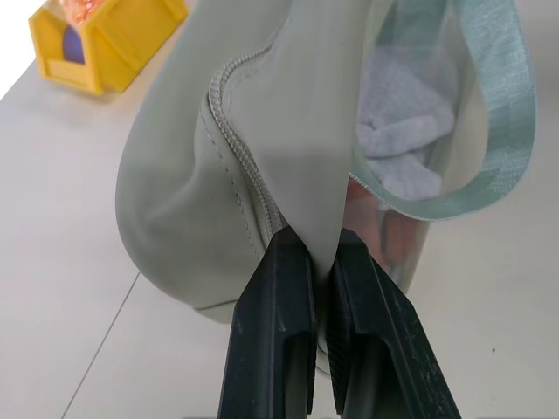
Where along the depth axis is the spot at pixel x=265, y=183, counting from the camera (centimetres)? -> 8.1cm
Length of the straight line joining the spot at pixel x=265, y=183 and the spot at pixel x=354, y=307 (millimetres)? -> 35mm
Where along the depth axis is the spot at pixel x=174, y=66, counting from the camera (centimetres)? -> 11.1cm
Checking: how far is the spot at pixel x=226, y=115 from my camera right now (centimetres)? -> 8.6cm
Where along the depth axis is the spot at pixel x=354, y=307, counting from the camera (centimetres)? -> 6.3cm
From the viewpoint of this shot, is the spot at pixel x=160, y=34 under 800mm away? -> yep
